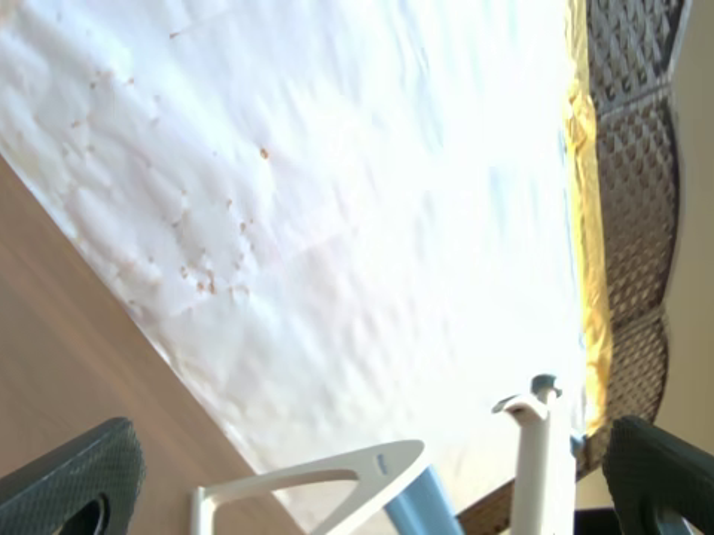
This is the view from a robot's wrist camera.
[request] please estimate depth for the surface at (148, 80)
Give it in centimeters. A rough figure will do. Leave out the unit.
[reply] 53
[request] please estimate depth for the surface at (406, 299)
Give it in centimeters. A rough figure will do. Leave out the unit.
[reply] 78
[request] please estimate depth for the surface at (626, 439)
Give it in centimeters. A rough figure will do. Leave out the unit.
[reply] 8
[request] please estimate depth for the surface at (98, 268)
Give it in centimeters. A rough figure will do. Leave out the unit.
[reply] 60
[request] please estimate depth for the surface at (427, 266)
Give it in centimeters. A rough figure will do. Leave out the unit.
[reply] 76
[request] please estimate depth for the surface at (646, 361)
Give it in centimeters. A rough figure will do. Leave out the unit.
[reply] 113
